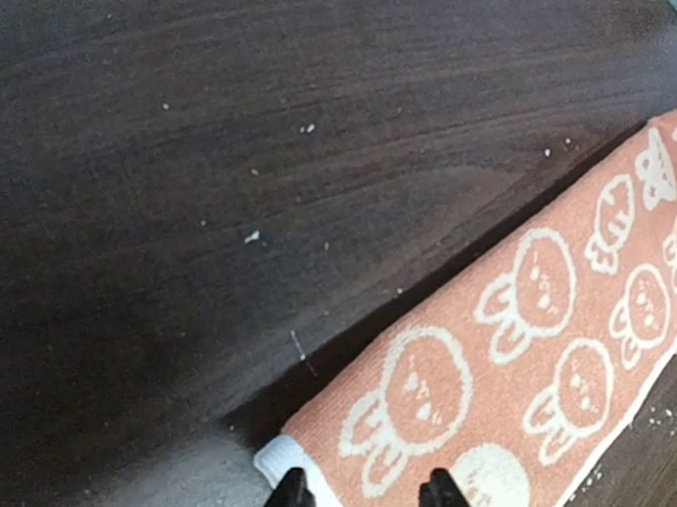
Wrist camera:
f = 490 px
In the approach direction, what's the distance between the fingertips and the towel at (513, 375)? Roughly 94 millimeters ahead of the tips.
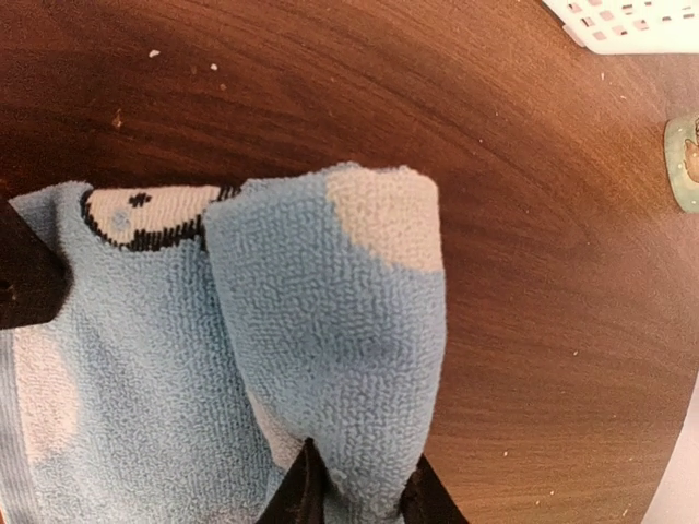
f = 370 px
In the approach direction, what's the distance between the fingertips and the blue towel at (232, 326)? Roughly 10 millimeters ahead of the tips.
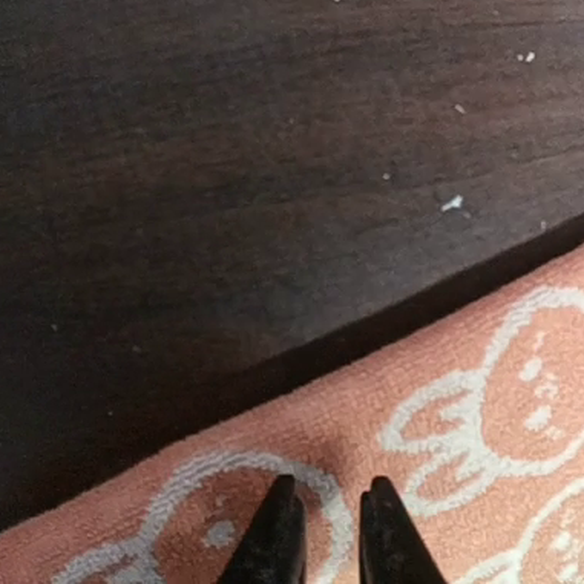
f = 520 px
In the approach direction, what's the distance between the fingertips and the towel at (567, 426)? Roughly 23 millimeters ahead of the tips.
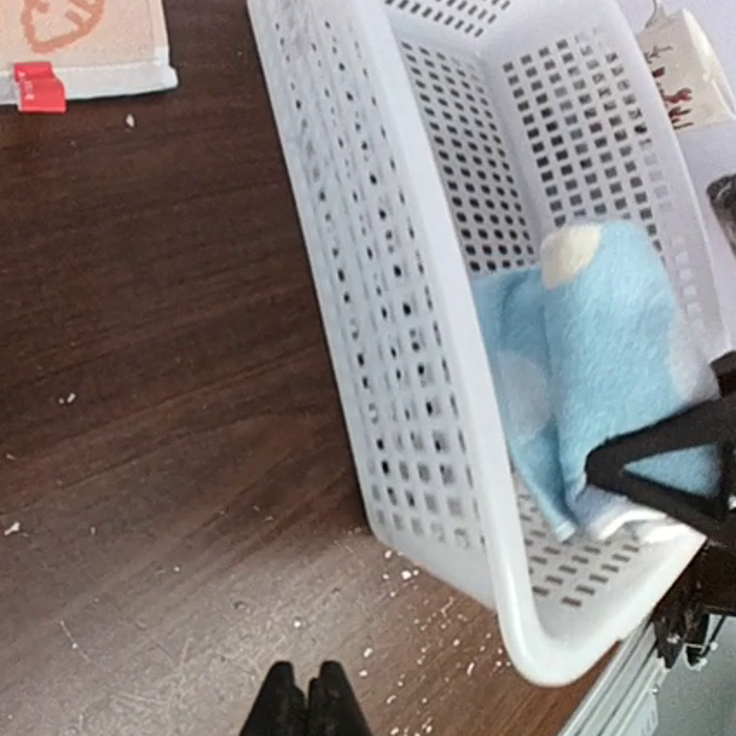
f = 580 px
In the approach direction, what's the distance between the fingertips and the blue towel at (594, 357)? Roughly 121 millimeters ahead of the tips.
